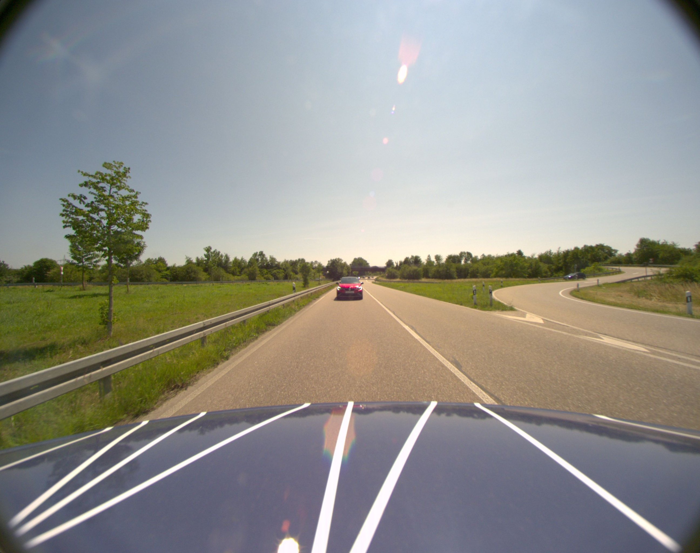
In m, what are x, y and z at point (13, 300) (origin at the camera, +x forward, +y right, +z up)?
(15.43, -21.20, -1.32)

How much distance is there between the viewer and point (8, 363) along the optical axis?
5.27 m

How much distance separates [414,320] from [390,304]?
17.0ft

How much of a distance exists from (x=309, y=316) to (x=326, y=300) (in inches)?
273

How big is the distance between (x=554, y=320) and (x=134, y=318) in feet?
53.5

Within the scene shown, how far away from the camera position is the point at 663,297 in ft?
56.6

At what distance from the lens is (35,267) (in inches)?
2940

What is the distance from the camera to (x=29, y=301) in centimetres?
1496

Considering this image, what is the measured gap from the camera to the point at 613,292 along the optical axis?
24.9m

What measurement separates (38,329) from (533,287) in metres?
40.3

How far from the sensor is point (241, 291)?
2267 cm

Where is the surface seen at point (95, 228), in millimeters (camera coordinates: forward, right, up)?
(6376, -6645, 1329)

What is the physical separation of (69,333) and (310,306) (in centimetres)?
905

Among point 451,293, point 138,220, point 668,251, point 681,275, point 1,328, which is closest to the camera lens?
point 138,220

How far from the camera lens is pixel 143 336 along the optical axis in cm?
732

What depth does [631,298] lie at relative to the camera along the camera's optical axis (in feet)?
62.3

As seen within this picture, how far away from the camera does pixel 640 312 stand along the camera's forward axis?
1180 cm

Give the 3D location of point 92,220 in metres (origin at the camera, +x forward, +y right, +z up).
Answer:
(6.41, -6.75, 1.54)

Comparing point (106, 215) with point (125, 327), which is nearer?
point (106, 215)

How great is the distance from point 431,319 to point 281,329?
5.39 m

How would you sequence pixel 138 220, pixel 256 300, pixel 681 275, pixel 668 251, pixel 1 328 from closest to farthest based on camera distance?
1. pixel 138 220
2. pixel 1 328
3. pixel 256 300
4. pixel 681 275
5. pixel 668 251

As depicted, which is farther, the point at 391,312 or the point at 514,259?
the point at 514,259

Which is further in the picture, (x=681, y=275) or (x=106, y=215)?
(x=681, y=275)
